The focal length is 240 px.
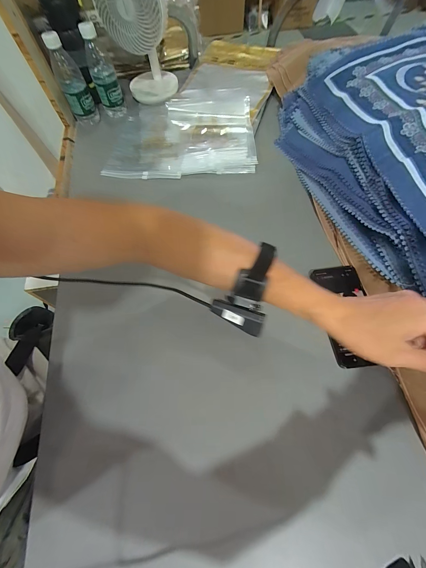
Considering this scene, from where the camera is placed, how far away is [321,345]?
0.368 metres

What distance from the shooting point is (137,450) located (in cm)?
33.4

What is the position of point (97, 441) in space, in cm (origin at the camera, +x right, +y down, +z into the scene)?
(-16.3, 22.2, 33.9)

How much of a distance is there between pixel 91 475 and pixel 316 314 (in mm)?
362

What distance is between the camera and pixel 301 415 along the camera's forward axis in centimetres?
33.9

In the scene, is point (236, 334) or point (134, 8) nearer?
point (236, 334)

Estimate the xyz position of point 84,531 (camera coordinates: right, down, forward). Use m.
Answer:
(-0.160, 0.309, 0.300)

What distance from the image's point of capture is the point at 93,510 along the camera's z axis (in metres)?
0.308

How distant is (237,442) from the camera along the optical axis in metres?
0.332

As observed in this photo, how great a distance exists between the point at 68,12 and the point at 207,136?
14.76 inches

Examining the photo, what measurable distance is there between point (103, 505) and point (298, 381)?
30.5 centimetres

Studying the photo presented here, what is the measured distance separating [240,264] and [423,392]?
302mm

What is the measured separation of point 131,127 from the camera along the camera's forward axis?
63.5 cm

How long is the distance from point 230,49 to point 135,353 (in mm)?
897

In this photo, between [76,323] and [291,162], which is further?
[291,162]

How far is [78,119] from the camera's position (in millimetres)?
641

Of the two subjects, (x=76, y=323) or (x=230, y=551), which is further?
(x=76, y=323)

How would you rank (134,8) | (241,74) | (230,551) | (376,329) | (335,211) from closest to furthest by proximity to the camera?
(376,329), (230,551), (335,211), (134,8), (241,74)

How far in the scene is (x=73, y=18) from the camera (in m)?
0.518

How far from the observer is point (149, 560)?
0.286 meters

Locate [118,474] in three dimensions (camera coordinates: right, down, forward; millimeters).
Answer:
(-127, 256, 324)

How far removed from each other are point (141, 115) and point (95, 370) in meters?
0.645

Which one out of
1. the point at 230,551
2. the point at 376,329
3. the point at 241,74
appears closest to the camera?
the point at 376,329
